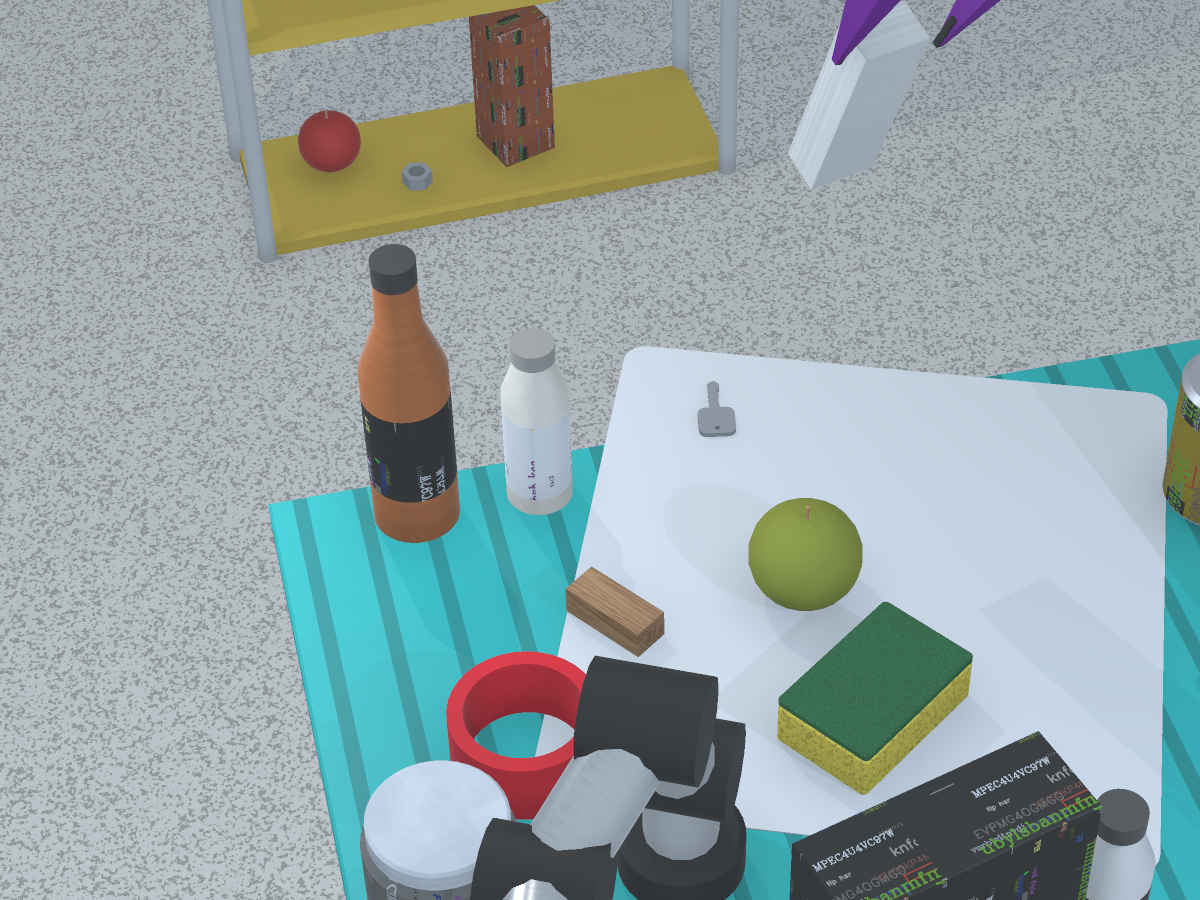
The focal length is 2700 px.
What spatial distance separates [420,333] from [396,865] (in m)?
0.406

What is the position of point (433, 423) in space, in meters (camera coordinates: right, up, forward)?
(-0.110, 0.017, 1.783)

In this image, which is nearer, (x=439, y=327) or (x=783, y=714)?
(x=783, y=714)

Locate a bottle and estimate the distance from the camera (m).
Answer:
(406, 408), 1.764 m

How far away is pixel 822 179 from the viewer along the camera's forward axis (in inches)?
68.06

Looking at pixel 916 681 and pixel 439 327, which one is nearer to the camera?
pixel 916 681

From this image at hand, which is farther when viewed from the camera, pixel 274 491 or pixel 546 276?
pixel 546 276

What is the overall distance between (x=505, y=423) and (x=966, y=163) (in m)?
1.611

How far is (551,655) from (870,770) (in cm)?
21.4

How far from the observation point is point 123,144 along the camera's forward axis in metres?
3.375

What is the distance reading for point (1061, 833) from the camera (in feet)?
4.676

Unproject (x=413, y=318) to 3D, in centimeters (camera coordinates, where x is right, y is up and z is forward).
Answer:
(-12.0, 8.4, 173.4)

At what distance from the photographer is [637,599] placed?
1.782 metres

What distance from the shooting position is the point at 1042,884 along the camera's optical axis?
4.761 feet

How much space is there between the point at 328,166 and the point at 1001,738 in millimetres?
1734

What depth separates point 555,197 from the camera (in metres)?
3.274

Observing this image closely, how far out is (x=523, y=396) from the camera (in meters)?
1.798

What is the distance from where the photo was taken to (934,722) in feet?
5.646
